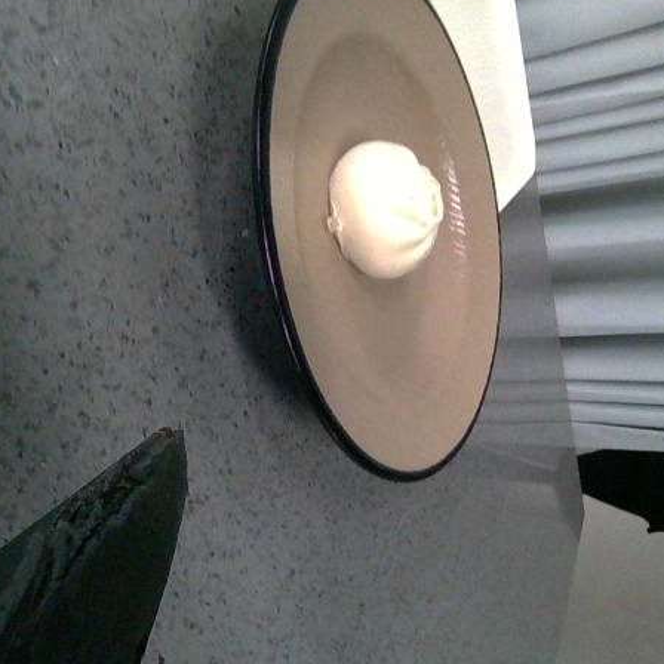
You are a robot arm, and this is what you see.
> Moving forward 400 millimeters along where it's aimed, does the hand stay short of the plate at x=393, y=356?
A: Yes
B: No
B
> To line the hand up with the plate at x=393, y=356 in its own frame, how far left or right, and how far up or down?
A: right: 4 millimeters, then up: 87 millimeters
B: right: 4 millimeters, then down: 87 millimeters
B
